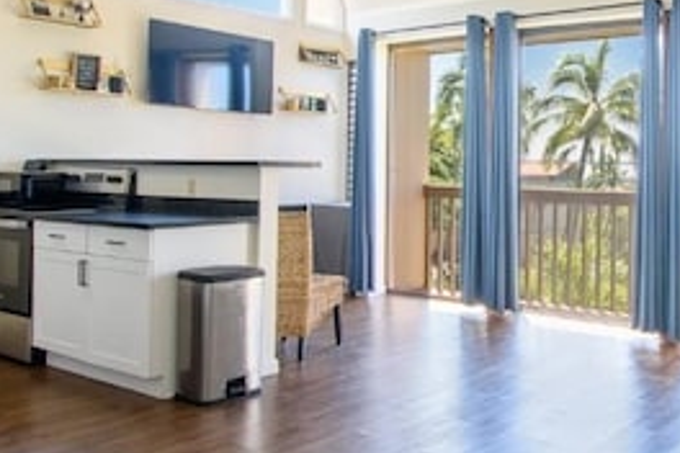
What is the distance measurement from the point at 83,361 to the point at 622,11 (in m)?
4.32

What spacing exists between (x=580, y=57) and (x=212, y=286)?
13.0ft

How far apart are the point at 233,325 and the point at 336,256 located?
3260mm

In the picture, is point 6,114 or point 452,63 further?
point 452,63

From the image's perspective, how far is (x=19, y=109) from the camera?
19.6ft

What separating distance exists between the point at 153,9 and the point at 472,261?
337 centimetres

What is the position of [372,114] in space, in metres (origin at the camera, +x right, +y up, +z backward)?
(0.34, 1.09, -7.25)

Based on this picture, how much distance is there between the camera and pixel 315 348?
5237mm

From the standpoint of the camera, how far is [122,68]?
6411 millimetres

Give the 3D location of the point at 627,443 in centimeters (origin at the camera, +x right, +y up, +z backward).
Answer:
(130, -98, -327)

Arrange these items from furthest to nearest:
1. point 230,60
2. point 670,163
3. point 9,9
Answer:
point 230,60
point 9,9
point 670,163

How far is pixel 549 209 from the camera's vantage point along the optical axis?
6233 millimetres

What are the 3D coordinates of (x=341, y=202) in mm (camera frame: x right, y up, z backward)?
(63, 267, -7896)

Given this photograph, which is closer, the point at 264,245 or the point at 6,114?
the point at 264,245

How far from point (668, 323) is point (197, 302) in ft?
10.2

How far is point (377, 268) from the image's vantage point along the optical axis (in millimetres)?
7352

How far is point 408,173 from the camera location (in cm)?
745

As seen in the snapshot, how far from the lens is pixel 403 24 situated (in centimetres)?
697

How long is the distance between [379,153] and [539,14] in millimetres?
2163

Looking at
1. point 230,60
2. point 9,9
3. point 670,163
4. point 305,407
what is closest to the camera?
point 305,407

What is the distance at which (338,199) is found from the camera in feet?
26.0

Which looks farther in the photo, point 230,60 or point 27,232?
point 230,60

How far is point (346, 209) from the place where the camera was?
7367 millimetres
